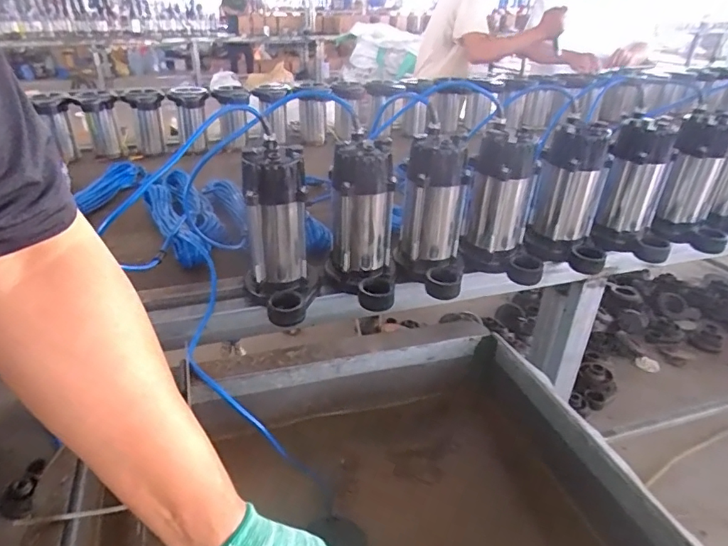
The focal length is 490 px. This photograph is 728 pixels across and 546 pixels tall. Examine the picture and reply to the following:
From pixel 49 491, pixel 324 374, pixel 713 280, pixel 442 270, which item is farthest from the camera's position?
pixel 713 280

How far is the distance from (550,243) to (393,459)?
0.479m

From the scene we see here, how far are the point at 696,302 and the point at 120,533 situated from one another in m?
2.203

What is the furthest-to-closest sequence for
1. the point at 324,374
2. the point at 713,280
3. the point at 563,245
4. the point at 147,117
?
1. the point at 713,280
2. the point at 147,117
3. the point at 563,245
4. the point at 324,374

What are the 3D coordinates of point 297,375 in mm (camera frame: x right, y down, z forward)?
(-90, 138, 651)

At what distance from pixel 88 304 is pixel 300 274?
0.453 meters

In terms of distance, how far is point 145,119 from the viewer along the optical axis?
4.691ft

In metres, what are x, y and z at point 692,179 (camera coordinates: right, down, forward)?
(0.620, -0.177, 0.960)

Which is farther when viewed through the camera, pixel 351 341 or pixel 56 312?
pixel 351 341

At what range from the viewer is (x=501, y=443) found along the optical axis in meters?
0.694

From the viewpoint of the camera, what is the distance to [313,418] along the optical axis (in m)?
0.698

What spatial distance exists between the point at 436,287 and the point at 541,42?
142.9cm

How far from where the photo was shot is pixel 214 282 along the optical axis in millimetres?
784

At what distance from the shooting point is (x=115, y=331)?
1.075 ft

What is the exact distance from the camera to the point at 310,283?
2.562ft

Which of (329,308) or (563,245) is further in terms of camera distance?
(563,245)

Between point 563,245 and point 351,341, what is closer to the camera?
point 351,341

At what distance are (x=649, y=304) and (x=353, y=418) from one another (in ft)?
5.871

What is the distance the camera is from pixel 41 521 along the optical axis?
1.423 ft

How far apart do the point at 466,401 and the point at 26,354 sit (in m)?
0.574

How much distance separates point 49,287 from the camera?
311 millimetres

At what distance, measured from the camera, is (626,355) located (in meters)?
1.809

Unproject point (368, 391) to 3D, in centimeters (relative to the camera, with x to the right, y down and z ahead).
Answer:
(0.5, 17.3, 70.9)
